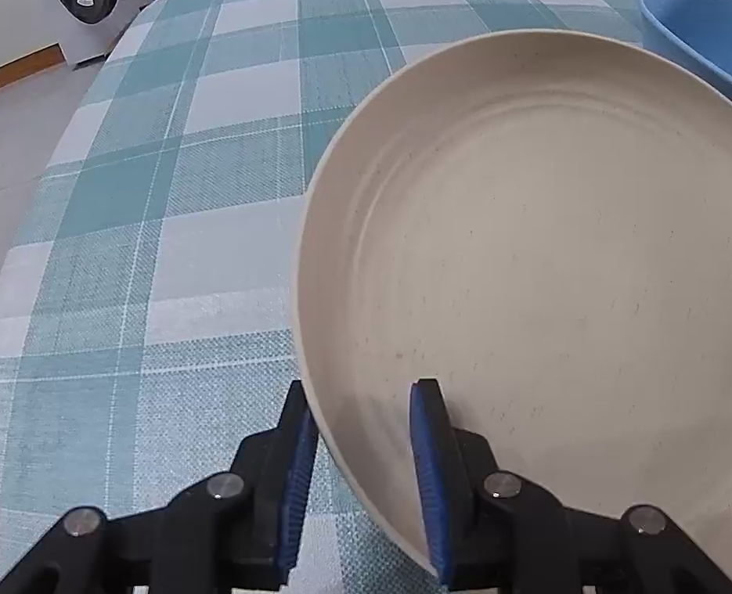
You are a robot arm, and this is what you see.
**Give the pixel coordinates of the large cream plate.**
[566, 258]

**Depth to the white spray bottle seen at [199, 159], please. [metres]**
No white spray bottle in view, so I can't say.

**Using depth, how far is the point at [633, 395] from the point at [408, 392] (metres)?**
I get 0.074 m.

